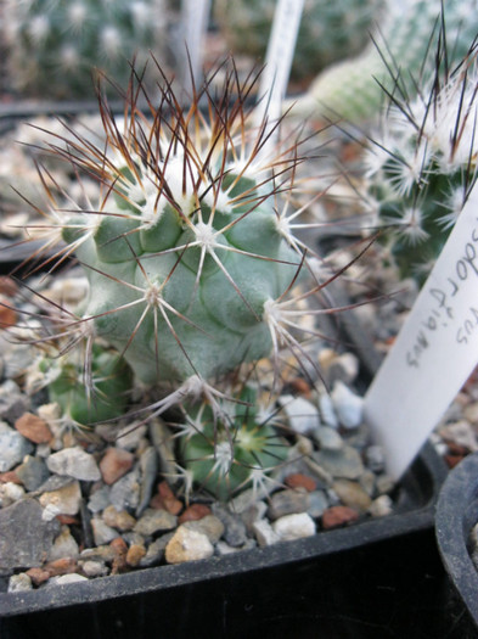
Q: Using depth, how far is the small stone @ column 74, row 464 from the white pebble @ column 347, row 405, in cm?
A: Straight line: 6.2cm.
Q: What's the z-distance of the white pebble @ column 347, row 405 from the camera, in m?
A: About 0.222m from the camera.
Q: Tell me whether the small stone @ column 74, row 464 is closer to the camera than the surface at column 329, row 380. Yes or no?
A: Yes
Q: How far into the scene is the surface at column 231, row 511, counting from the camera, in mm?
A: It's 198mm away.
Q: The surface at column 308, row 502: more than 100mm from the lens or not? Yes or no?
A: Yes
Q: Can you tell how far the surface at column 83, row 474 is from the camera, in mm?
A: The camera is 197mm from the surface at column 83, row 474.
